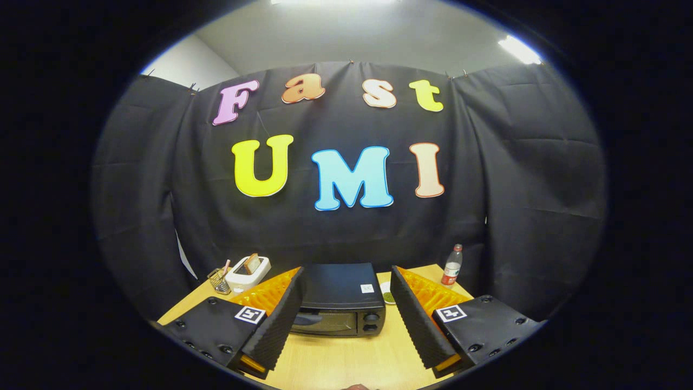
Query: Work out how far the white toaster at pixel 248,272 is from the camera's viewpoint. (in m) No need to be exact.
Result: 0.45 metres.
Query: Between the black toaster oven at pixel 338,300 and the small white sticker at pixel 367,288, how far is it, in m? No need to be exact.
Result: 0.08 metres.
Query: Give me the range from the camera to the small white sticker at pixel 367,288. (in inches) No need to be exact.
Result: 14 inches.
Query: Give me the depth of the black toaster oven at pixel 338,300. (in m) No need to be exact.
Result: 0.32 metres.
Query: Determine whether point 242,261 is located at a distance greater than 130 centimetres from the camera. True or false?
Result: False.
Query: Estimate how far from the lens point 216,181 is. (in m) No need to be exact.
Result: 0.69 metres.
